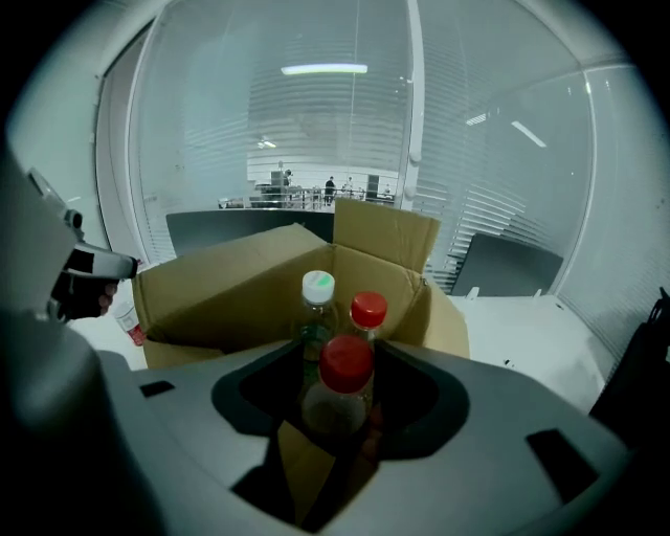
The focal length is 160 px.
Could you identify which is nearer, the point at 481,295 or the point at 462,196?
the point at 462,196

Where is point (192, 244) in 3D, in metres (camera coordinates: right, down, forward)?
(-0.550, -0.069, 0.477)

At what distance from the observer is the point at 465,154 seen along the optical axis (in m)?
0.34

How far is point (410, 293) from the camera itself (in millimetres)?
253

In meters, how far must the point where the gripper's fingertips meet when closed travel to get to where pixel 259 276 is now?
0.13

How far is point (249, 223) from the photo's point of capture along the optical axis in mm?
437

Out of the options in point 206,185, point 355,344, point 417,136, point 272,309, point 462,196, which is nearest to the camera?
point 355,344

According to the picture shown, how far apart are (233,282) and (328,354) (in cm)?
14.8

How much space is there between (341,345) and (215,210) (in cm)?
56.0

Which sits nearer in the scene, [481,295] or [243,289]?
[243,289]

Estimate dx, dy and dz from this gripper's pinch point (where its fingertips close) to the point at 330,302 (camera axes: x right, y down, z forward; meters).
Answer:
(0.001, -0.011, 0.056)

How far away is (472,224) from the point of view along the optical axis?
427 millimetres

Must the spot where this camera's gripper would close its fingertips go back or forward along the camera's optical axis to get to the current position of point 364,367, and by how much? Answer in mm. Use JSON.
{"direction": "back", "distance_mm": 25}

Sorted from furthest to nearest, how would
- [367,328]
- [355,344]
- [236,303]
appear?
[236,303] → [367,328] → [355,344]

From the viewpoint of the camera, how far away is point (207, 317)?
0.462ft

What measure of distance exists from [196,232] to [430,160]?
0.80 meters

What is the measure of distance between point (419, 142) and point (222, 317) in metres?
0.54

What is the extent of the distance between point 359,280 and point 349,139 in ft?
1.28

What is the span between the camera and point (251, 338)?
200 millimetres

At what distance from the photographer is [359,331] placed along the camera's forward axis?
0.470 feet

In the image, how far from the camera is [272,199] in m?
0.48

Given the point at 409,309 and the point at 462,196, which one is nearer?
the point at 409,309

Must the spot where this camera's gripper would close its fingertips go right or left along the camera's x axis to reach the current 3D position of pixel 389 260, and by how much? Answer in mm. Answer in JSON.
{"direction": "right", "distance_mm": 97}

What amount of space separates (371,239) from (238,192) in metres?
0.50

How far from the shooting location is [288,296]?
0.803 feet

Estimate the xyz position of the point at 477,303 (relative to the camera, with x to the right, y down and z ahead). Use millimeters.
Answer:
(543, 156, 476)

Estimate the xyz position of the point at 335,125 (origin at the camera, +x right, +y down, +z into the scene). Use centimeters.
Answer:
(-0.2, -38.8, 36.3)
